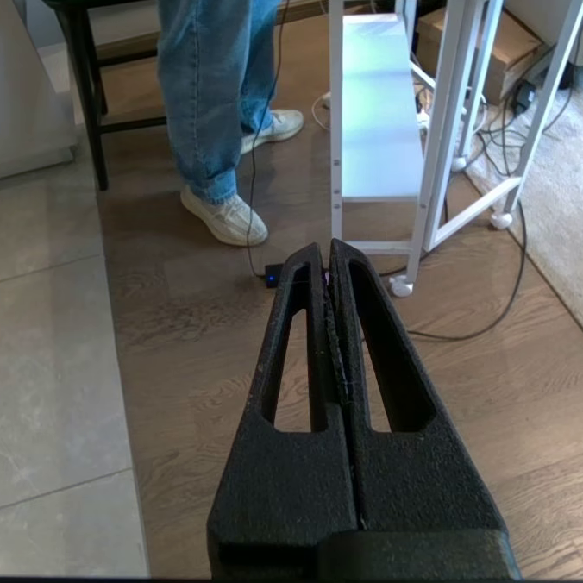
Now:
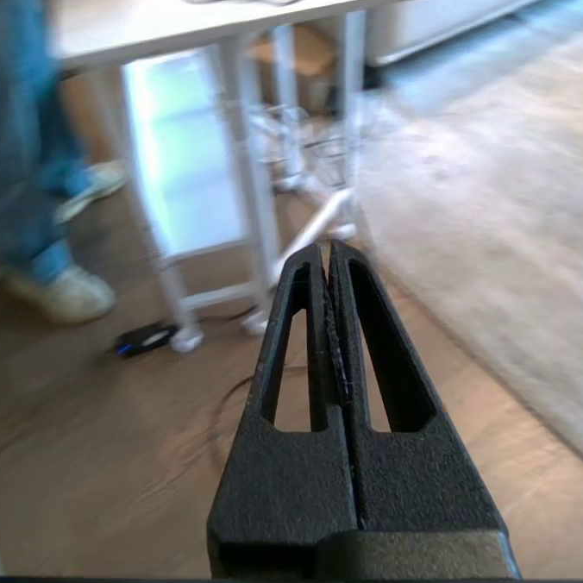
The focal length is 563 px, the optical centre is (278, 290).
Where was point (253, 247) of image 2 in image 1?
[423, 208]
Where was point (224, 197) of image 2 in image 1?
[403, 155]
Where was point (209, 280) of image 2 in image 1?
[359, 237]
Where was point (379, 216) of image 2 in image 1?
[541, 213]
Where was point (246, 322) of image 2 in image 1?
[392, 281]
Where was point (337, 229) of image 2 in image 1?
[496, 216]
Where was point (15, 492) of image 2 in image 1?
[152, 376]
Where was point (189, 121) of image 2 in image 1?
[380, 80]
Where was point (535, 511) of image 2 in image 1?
out of view
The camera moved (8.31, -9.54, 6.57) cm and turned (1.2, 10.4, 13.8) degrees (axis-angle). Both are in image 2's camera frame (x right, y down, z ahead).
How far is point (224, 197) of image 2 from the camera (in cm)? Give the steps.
In image 1: (403, 155)
Lens distortion: small
Without the rotation = (403, 155) rotated by (-1.2, -10.4, -13.8) degrees = (266, 156)
Parallax in x = 266 − 224 = 42 px
Pixels from centre = 266 − 278 = -12 px
Depth = (focal length × move right − pixels from centre × move ahead) / parallax = (563 × 8.31 − (-12) × 6.57) / 42 = (4678.53 − (-78.84)) / 42 = 4757.37 / 42 = 113.3 cm
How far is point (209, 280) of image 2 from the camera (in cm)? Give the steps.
In image 1: (359, 237)
Lens distortion: small
Without the rotation = (359, 237) rotated by (-1.2, -10.4, -13.8) degrees = (244, 244)
Parallax in y = 244 − 280 = -36 px
Pixels from centre = 244 − 290 = -46 px
Depth = (focal length × move down − pixels from centre × move ahead) / parallax = (563 × (-9.54) − (-46) × 6.57) / (-36) = (-5371.02 − (-302.22)) / (-36) = -5068.8 / (-36) = 140.8 cm
